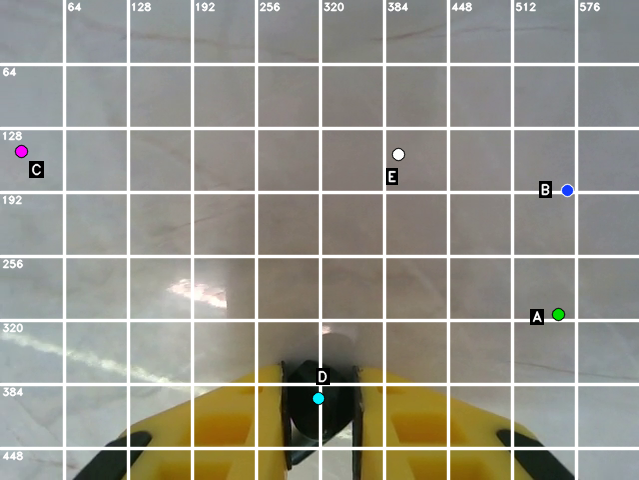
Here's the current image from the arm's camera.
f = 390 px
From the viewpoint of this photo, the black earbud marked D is 3.4 inches away.
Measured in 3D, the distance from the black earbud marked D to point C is 3.1 inches.
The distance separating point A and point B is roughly 1.1 inches.
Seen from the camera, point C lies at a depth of 3.0 inches.
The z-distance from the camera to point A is 3.2 inches.
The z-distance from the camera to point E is 2.8 inches.
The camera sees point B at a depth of 2.8 inches.
